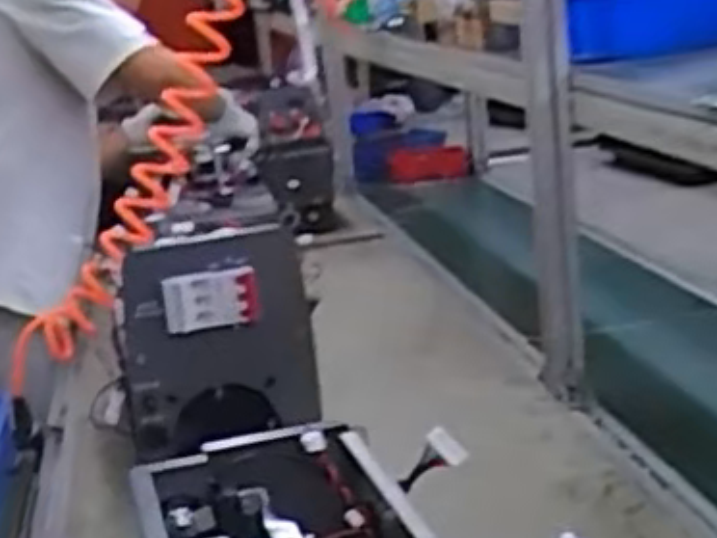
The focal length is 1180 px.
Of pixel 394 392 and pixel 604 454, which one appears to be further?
pixel 394 392

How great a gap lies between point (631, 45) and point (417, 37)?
1.632 feet

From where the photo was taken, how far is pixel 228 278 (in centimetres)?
117.3

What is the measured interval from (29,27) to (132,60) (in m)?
0.252

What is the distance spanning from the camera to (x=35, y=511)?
1.316 meters

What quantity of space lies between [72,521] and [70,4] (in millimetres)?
909

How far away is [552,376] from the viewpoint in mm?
1485

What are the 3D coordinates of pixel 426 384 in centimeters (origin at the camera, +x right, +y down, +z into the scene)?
(8.6, 14.5, 149.3)

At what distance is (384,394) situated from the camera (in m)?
1.467

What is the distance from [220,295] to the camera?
1179 mm

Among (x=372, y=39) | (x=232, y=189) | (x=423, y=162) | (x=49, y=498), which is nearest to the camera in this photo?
(x=49, y=498)

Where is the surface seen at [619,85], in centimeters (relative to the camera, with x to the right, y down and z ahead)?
(28.3, -19.9, 131.5)

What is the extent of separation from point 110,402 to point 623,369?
71.4cm

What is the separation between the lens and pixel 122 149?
2.191 m

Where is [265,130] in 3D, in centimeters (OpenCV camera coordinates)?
(-18.9, -28.1, 238.6)

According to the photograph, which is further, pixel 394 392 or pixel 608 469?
pixel 394 392

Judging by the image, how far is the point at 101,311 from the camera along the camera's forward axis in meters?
1.457

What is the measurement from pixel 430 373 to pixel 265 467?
629 mm

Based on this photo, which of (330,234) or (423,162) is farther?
(423,162)

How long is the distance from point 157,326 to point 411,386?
415mm

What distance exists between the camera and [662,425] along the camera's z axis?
1.371 metres

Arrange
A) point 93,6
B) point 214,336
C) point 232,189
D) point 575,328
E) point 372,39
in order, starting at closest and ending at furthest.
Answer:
point 214,336 < point 575,328 < point 93,6 < point 232,189 < point 372,39

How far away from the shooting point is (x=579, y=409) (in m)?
1.435
